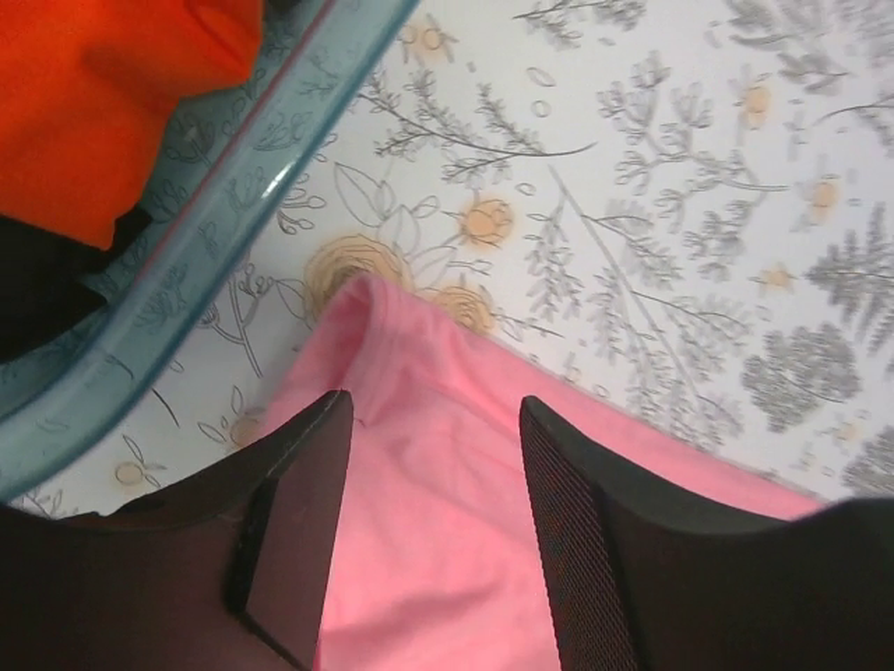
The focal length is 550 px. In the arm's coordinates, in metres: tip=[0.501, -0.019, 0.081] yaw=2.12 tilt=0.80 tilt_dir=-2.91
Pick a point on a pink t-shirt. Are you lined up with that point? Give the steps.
Pink t-shirt: pixel (436, 579)
Going straight down, the gripper lands at: (388, 371)
Offset right in the image ≈ 0.020 m
Offset up in the image ≈ -0.091 m
Image right, in the arm's axes = (cos(yaw), sin(yaw)) = (cos(2.12), sin(2.12)) = (-0.522, 0.853)
Image up, in the arm's axes = (-sin(yaw), cos(yaw)) = (-0.853, -0.522)
Move = offset right × image right + offset up × image up = 0.020 × (-0.522, 0.853) + (-0.091) × (-0.853, -0.522) = (0.067, 0.065) m
New position = tip + move = (0.501, -0.019) + (0.067, 0.065) = (0.568, 0.046) m
Distance to move = √(0.067² + 0.065²) = 0.093 m
Lined up (within 0.02 m)? 0.093 ≥ 0.02, so no
